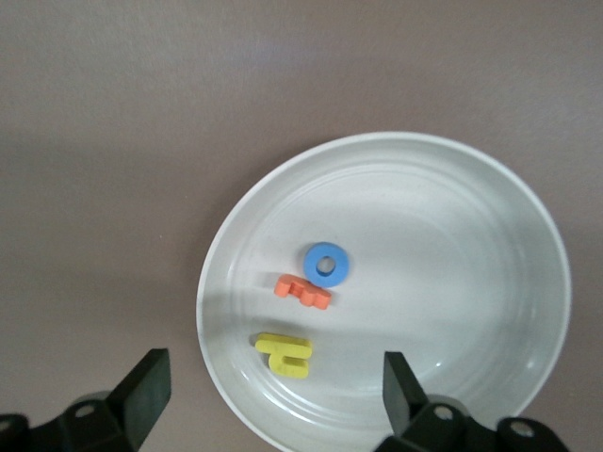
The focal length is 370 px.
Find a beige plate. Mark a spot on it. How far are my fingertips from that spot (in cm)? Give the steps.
Where the fingertips would meet: pixel (279, 360), depth ≈ 16.4 cm
Beige plate: pixel (452, 245), depth ≈ 20.4 cm
Ahead = object depth - fingertip depth = 20.4 - 16.4 = 4.0 cm
Right of the fingertips ≈ 9.4 cm
Down from the fingertips ≈ -5.0 cm
Straight-line distance = √(ahead² + right² + down²) = √(4.0² + 9.4² + (-5.0)²) = 11.4 cm
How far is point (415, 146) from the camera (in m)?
0.178
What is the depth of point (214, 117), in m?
0.194
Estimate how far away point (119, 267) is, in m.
0.215
